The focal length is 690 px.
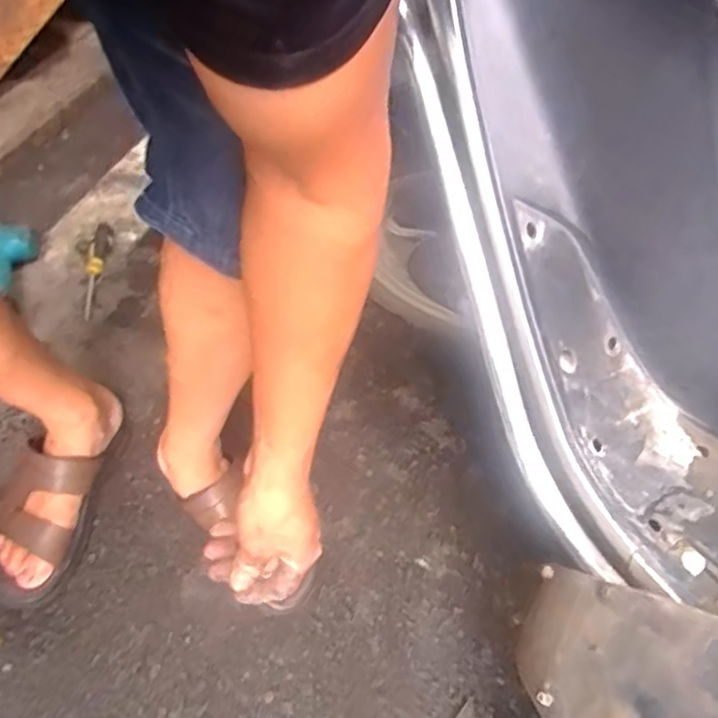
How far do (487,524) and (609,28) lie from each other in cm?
56.8

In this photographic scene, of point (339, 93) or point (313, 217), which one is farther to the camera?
point (313, 217)

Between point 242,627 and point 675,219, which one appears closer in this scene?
point 675,219

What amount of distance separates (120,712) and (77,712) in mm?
41

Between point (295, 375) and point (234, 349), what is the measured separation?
23.1 centimetres

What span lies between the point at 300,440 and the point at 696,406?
12.50 inches

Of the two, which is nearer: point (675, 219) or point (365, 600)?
point (675, 219)

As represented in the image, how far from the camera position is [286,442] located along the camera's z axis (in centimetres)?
47.8

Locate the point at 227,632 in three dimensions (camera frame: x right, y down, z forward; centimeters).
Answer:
(-14.0, 29.0, 73.6)

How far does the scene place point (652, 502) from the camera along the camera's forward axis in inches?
20.18

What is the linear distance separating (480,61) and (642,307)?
214 mm

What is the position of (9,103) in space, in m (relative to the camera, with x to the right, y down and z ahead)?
(-0.656, -0.480, 1.305)

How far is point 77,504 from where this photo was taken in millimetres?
780

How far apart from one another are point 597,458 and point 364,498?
388 mm

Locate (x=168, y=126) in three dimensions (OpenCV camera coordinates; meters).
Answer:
(-0.123, -0.151, 0.450)

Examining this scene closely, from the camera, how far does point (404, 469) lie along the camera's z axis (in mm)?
881

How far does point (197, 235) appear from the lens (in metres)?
0.496

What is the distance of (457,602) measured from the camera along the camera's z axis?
2.514 feet

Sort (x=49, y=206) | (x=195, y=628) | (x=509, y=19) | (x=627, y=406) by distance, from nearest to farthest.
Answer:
(x=509, y=19)
(x=627, y=406)
(x=195, y=628)
(x=49, y=206)

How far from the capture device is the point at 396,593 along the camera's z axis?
30.40 inches

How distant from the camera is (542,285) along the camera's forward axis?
0.512 m

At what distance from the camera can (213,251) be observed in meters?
0.497

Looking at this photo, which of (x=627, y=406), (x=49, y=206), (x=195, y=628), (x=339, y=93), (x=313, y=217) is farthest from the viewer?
(x=49, y=206)
